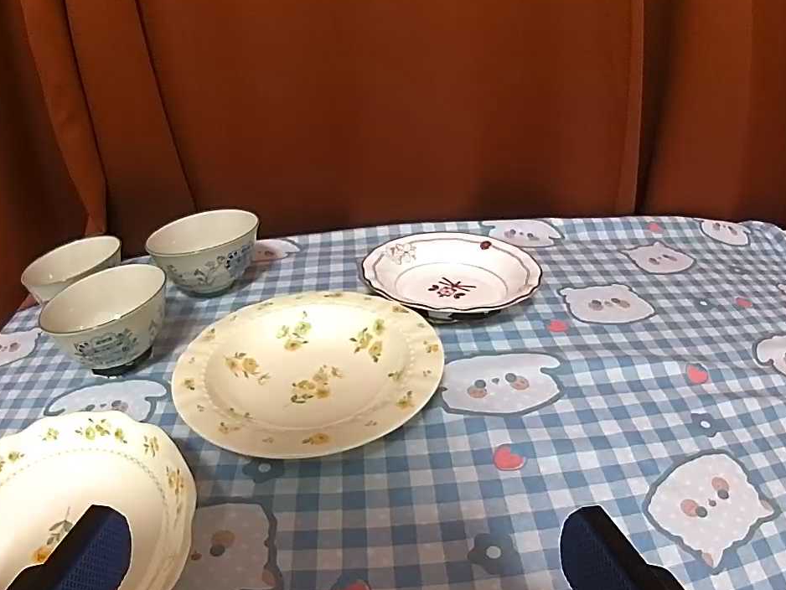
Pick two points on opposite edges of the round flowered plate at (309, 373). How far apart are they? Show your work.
Physical span ≈ 19.9 cm
Opposite edges: (173, 395), (441, 354)
Span in the image = √((441 − 173)² + (395 − 354)²) = 271 px
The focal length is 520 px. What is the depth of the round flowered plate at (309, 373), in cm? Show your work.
Depth = focal length × physical span ÷ span in the image = 520 × 19.9 ÷ 271 = 38.2 cm
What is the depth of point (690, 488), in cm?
28.6
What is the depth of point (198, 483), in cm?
33.6
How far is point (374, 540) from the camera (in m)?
0.290
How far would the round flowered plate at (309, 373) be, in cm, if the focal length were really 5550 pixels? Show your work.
Depth = focal length × physical span ÷ span in the image = 5550 × 19.9 ÷ 271 = 407.5 cm
